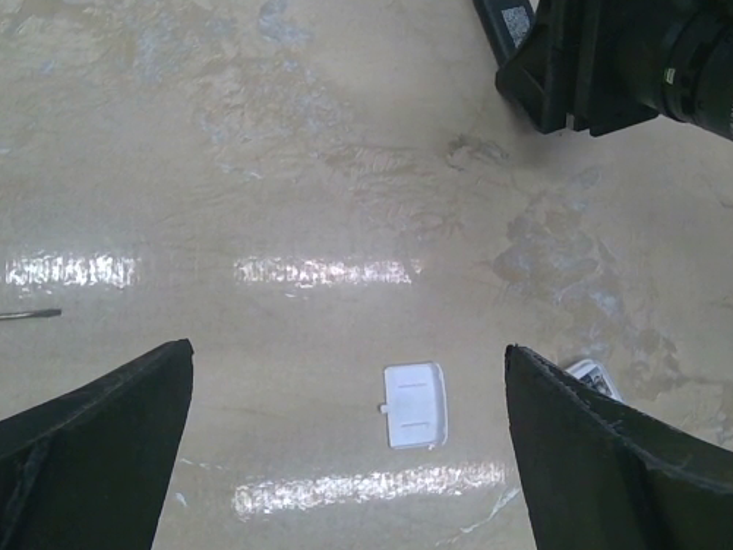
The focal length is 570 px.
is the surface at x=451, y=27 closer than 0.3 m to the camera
no
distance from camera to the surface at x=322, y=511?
0.325 m
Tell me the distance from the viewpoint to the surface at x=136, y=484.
0.114 m
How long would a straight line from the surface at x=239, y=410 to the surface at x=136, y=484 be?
0.210 m
